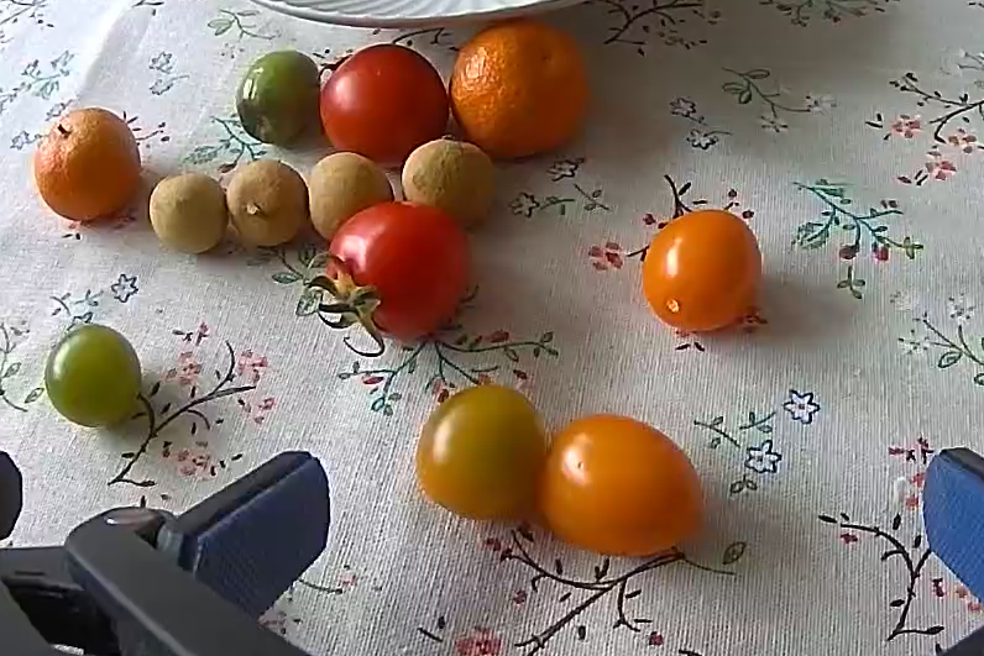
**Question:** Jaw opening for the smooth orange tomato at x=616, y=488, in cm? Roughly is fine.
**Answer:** ~3 centimeters.

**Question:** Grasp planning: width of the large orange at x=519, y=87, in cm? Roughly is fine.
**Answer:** ~4 centimeters.

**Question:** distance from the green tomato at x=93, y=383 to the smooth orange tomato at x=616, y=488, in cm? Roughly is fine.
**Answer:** ~14 centimeters.

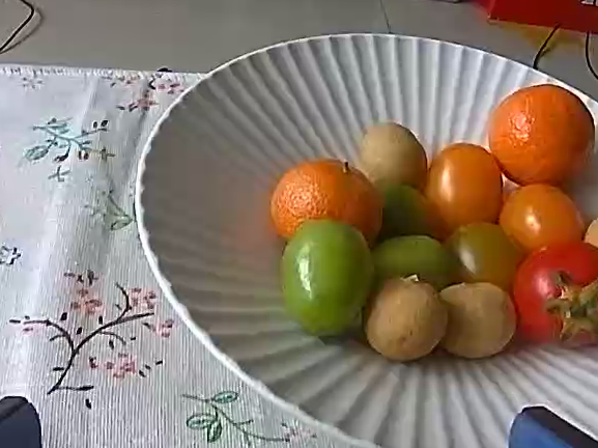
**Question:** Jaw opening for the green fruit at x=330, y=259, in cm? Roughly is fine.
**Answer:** ~3 centimeters.

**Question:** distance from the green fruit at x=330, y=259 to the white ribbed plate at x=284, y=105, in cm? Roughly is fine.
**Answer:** ~10 centimeters.

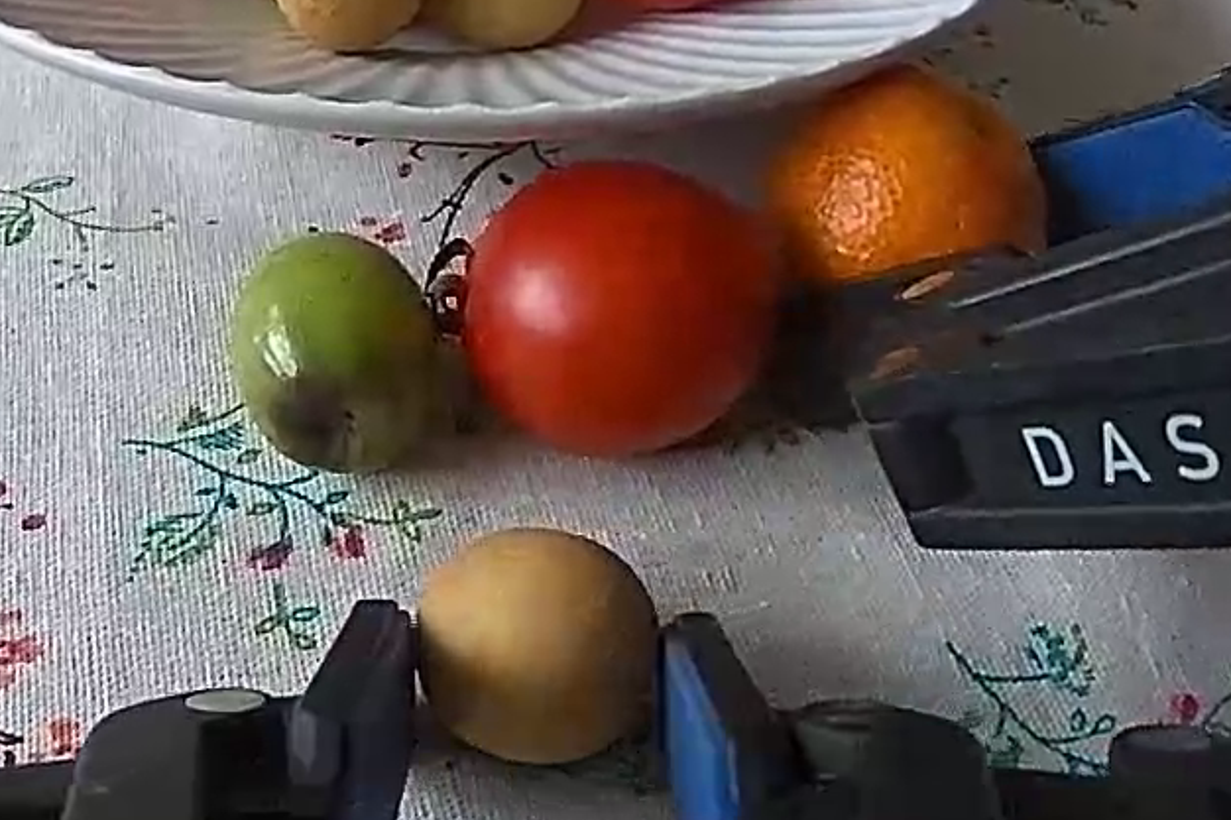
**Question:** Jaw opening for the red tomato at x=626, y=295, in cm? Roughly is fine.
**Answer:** ~4 centimeters.

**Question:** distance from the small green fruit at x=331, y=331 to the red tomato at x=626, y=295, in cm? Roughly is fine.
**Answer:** ~4 centimeters.

